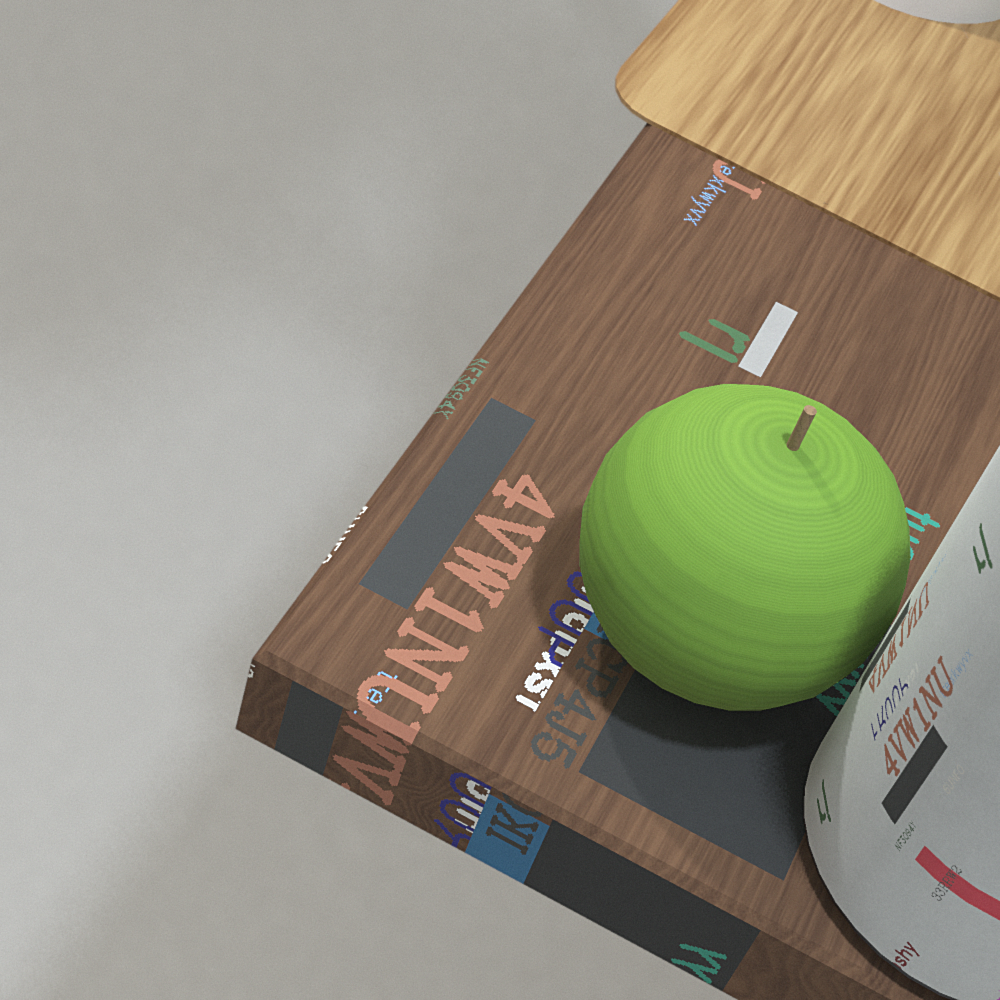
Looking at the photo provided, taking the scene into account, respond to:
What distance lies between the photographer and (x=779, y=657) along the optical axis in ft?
1.316

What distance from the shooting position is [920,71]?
602mm

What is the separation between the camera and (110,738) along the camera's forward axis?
48.10 inches

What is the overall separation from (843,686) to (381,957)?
764 millimetres

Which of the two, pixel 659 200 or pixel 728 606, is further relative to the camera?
pixel 659 200

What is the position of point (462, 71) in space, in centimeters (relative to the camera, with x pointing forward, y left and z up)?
(170.3, 3.0, 34.3)

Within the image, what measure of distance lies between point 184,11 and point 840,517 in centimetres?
136.6

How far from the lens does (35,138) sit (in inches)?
60.51

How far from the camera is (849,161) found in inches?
22.32

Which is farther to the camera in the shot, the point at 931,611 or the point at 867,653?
the point at 867,653

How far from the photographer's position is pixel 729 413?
1.341 feet

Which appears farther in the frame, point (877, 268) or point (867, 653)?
point (877, 268)

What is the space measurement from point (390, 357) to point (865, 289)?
0.955 m

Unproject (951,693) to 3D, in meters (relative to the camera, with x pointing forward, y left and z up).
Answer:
(0.362, -0.077, -0.033)

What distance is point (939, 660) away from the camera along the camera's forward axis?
0.365m

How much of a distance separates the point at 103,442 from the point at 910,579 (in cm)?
95.8

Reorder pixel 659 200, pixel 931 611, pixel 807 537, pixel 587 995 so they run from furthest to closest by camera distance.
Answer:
pixel 587 995 > pixel 659 200 > pixel 807 537 > pixel 931 611

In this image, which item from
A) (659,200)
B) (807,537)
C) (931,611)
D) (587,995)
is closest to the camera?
(931,611)

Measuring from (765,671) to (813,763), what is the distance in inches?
1.23

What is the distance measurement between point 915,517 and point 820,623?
0.096 meters

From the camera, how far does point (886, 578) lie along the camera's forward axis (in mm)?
406

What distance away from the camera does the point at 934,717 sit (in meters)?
0.368

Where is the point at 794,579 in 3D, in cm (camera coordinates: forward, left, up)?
(39.5, -5.5, -1.5)
